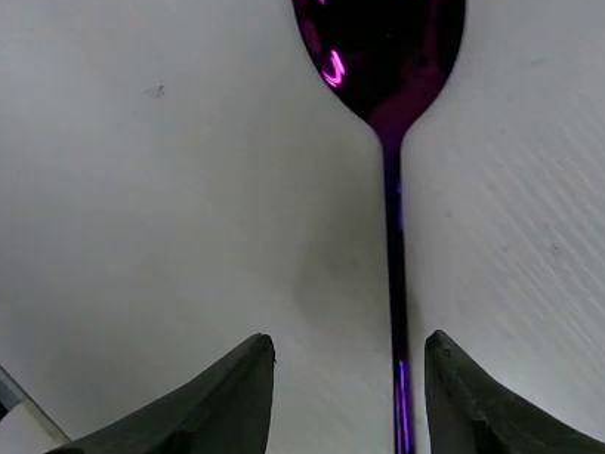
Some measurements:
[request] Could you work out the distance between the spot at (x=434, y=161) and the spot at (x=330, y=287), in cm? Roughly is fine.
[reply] Somewhere around 4 cm.
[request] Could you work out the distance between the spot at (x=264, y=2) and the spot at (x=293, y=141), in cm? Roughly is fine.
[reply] Somewhere around 3 cm.
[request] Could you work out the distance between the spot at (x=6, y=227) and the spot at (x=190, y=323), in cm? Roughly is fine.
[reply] Somewhere around 7 cm.
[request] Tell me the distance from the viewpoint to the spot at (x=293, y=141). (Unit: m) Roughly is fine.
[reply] About 0.15 m from the camera.
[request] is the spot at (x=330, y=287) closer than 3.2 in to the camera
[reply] No
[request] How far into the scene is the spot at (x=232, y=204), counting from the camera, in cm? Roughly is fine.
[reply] Looks like 16 cm.
